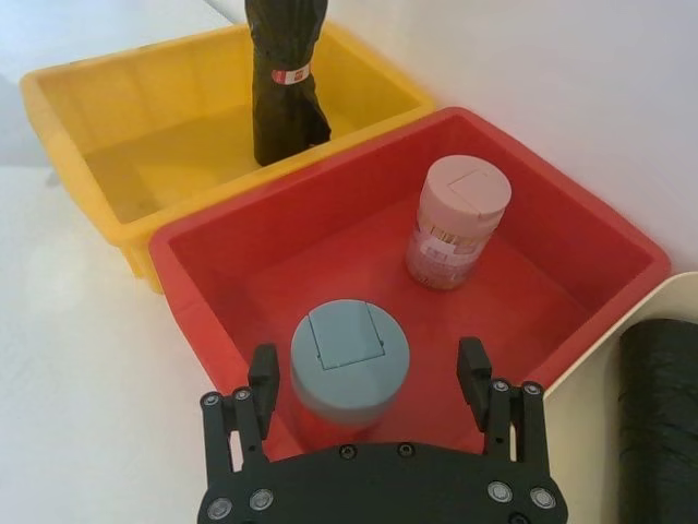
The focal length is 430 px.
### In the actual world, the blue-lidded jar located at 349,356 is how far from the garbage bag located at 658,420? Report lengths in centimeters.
~17.1cm

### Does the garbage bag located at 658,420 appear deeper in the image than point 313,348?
Yes

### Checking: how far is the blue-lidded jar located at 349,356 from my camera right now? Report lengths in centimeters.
~17.3cm

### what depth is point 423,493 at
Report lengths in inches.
~3.9in

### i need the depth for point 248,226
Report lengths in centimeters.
~24.9cm

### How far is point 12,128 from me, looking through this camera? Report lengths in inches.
~13.9in

